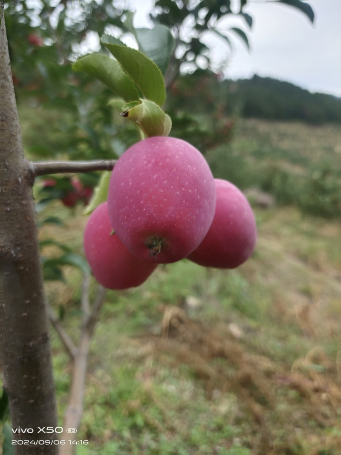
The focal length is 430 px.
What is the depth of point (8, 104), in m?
0.227
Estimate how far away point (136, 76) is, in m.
0.250
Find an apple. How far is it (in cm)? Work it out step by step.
Position in the image: (161, 199)
Edges: (160, 263), (163, 136)
Span in the image = √((163 − 160)² + (263 − 136)²) = 127 px
Actual span ≈ 6.8 cm
Depth = focal length × actual span / span in the image = 430 × 6.8 / 127 = 23.0 cm
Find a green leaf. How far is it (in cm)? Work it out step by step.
Position in the image: (138, 69)
Edges: (106, 35), (165, 99)
Span in the image = √((165 − 106)² + (99 − 35)²) = 87 px
Actual span ≈ 5.0 cm
Depth = focal length × actual span / span in the image = 430 × 5.0 / 87 = 24.7 cm
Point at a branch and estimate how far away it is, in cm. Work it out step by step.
Position in the image: (69, 167)
Edges: (29, 169), (115, 163)
Span in the image = √((115 − 29)² + (169 − 163)²) = 86 px
Actual span ≈ 4.9 cm
Depth = focal length × actual span / span in the image = 430 × 4.9 / 86 = 24.5 cm
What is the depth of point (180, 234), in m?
0.227
